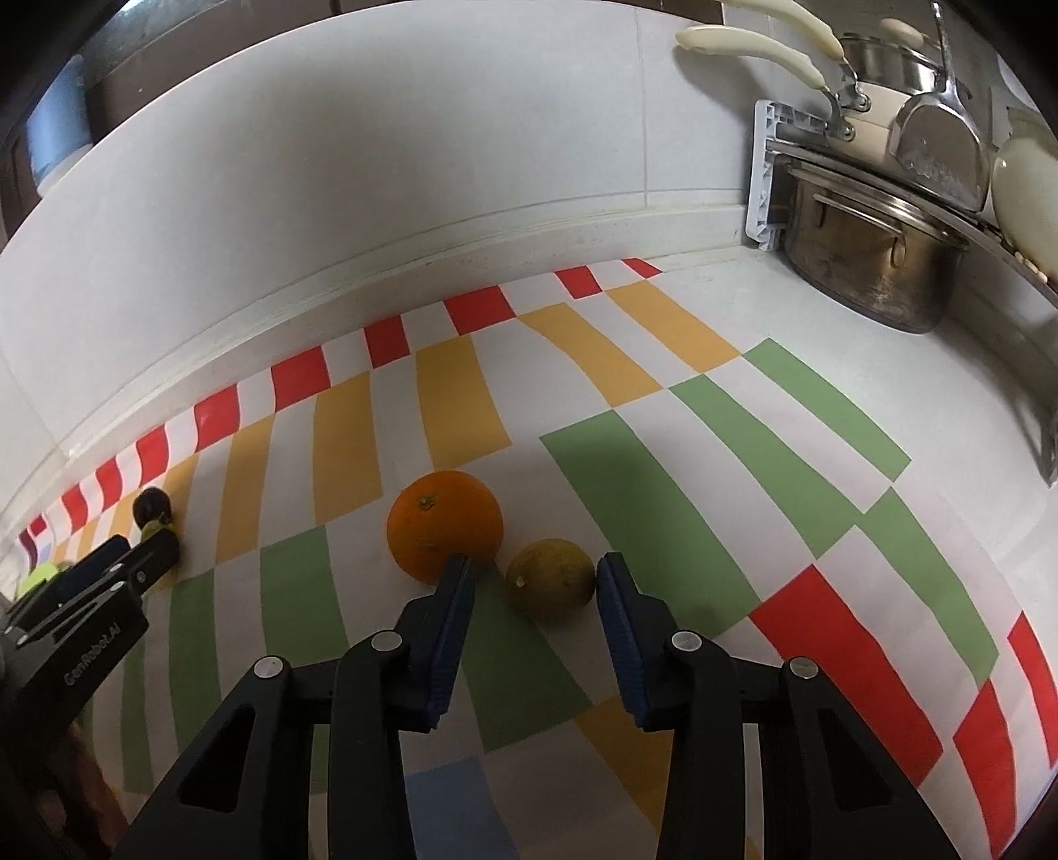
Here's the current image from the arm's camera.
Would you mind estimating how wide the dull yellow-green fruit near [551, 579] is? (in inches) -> Around 1.1 inches.
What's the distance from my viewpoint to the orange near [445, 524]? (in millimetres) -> Around 126 millimetres.
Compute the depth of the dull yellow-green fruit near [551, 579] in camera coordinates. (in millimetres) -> Around 119 millimetres.
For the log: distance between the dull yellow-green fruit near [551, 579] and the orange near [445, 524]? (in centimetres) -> Around 3.8 centimetres.
